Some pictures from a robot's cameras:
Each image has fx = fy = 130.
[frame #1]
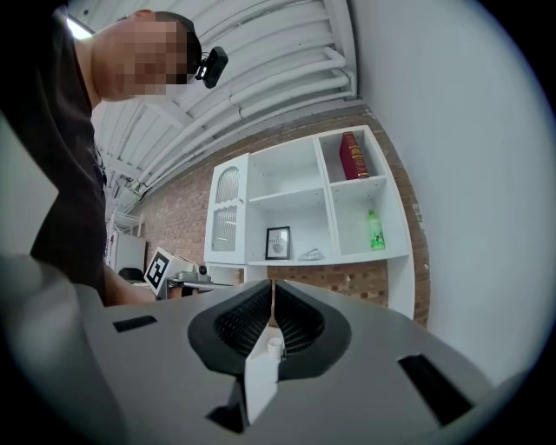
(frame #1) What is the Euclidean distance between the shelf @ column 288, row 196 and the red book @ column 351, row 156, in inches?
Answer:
14.2
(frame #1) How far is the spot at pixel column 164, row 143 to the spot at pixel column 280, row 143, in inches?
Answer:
75.9
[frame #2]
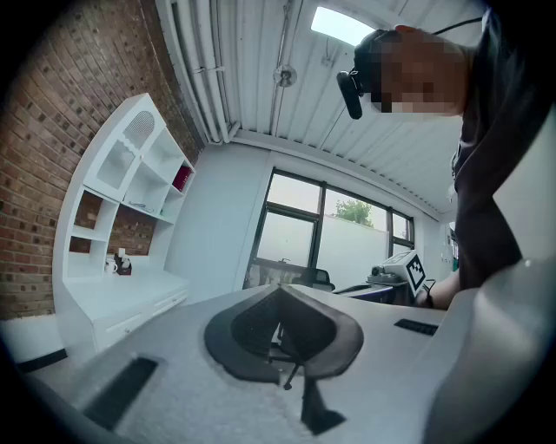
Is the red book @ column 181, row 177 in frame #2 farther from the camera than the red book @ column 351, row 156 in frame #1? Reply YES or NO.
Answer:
YES.
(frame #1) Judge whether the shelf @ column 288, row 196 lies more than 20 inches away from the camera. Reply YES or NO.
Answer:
YES.
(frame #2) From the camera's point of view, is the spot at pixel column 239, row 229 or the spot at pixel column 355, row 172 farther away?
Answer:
spot at pixel column 355, row 172
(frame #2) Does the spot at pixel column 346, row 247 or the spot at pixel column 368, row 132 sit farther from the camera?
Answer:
spot at pixel column 346, row 247
